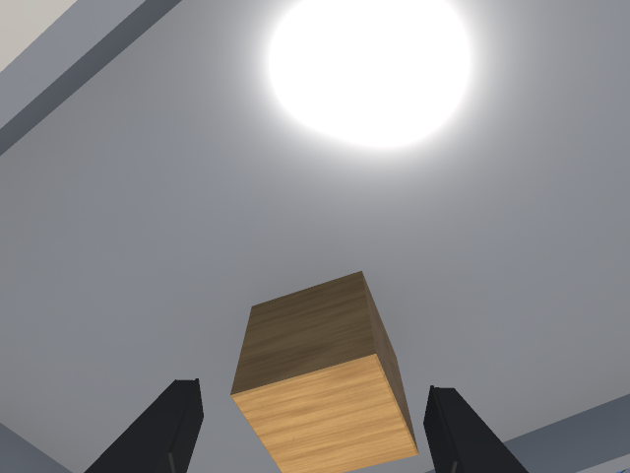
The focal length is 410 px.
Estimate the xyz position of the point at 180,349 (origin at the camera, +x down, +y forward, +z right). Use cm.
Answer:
(4.0, 14.5, -4.7)

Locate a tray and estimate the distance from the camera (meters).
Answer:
[309, 184], 0.117 meters

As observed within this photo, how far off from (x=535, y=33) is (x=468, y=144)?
29 millimetres

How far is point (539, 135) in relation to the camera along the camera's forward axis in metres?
0.111

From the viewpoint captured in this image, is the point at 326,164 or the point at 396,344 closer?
the point at 326,164

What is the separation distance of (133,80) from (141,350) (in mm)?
91

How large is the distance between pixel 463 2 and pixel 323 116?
0.137 ft

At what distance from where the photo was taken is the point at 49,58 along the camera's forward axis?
0.280 ft

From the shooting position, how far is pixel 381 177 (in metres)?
0.116

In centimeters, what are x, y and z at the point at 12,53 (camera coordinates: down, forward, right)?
(-4.7, 10.6, -7.7)

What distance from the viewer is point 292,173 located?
116 mm

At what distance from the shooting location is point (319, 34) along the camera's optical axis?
100 mm

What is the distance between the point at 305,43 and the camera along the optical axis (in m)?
0.101

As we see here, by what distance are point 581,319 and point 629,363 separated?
2.9 cm

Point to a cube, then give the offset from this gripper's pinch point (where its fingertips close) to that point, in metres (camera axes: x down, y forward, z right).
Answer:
(323, 380), offset (-0.012, -0.018, 0.002)

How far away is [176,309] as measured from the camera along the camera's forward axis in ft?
0.452

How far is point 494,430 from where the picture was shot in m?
0.162
